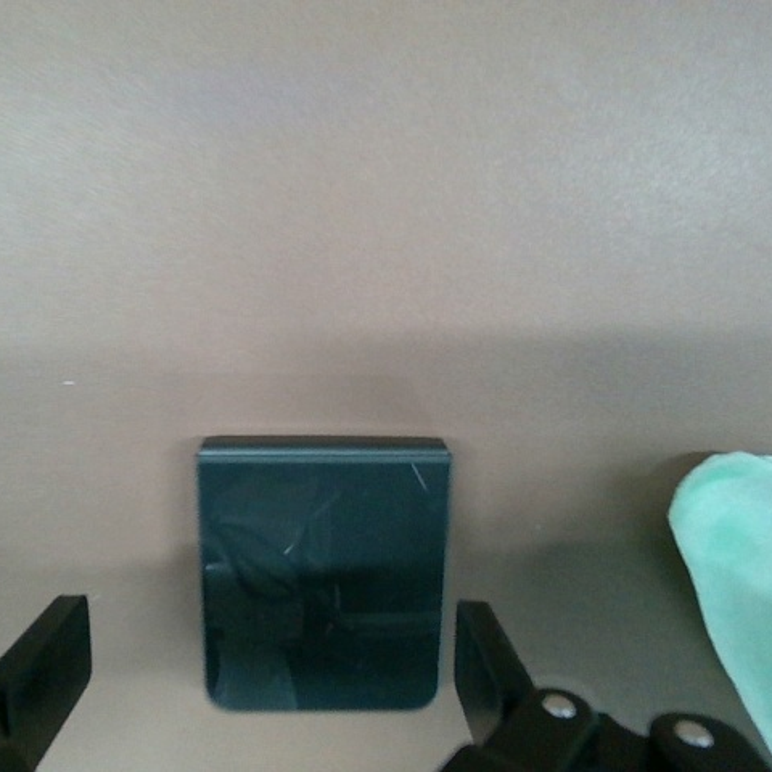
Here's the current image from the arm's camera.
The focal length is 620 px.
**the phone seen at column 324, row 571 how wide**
Approximately 7.0 cm

